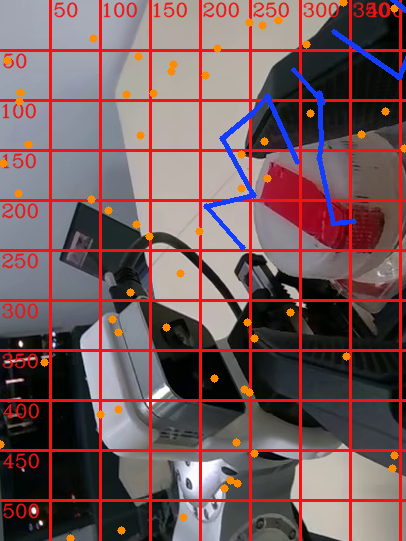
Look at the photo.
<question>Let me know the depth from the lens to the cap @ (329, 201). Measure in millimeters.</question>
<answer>103mm</answer>
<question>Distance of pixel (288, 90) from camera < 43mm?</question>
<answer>nope</answer>
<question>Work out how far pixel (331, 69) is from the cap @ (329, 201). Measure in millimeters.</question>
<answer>40mm</answer>
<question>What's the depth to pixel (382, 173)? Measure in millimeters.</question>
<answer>104mm</answer>
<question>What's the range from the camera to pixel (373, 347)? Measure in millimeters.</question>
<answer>74mm</answer>
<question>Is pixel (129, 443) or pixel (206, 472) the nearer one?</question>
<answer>pixel (129, 443)</answer>
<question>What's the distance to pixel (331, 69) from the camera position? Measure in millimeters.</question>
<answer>67mm</answer>
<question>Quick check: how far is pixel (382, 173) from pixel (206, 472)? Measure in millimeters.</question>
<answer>165mm</answer>
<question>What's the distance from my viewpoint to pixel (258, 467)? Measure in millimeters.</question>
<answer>199mm</answer>
